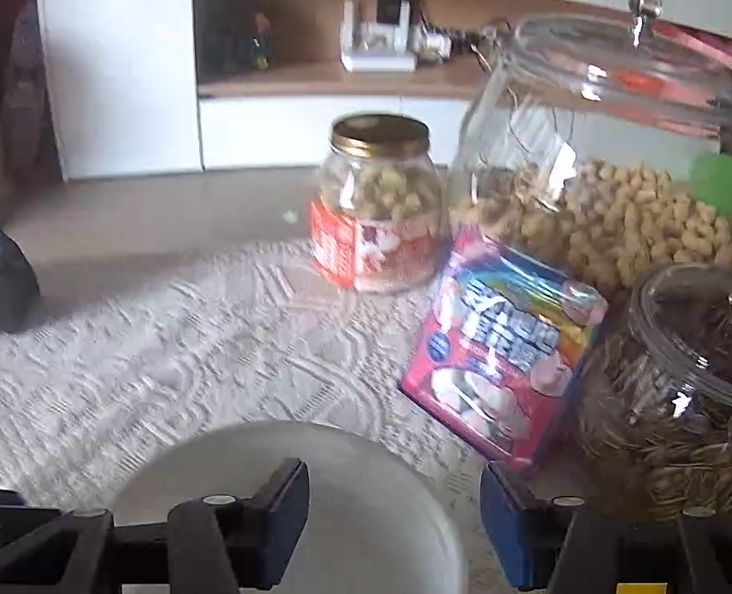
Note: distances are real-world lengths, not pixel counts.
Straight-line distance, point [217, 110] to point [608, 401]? Just about 1.52 m.
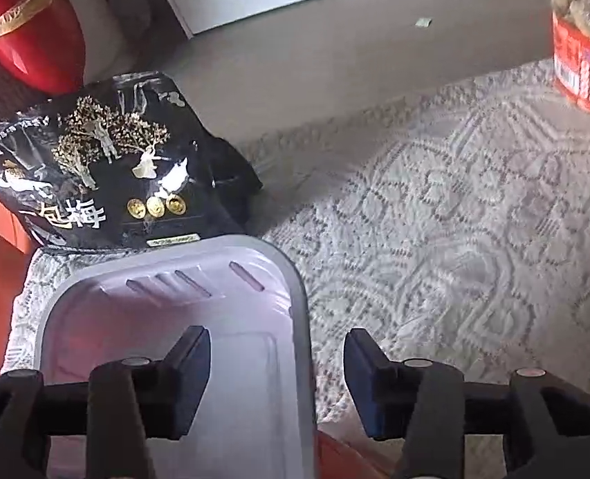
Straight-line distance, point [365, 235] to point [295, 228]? Just about 0.06 m.
